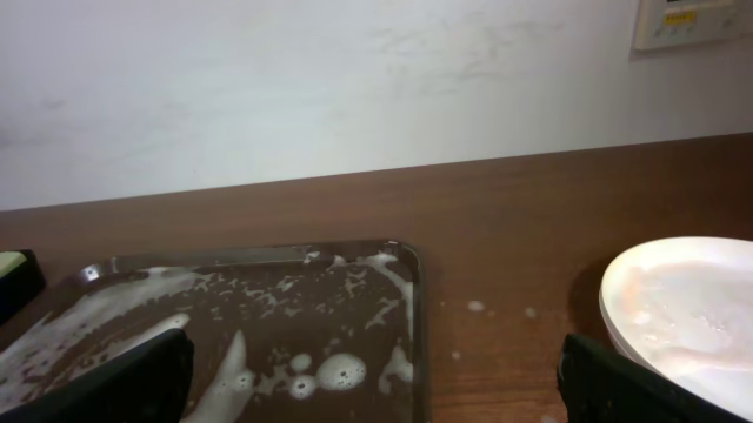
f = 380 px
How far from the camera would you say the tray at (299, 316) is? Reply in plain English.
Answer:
The tray has a depth from the camera of 34.9 cm.
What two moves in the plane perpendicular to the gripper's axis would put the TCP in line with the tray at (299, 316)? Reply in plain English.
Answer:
To center the tray at (299, 316) on the tool axis, the gripper moves 6.9 cm to the left and 16.2 cm down.
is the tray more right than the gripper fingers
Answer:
No
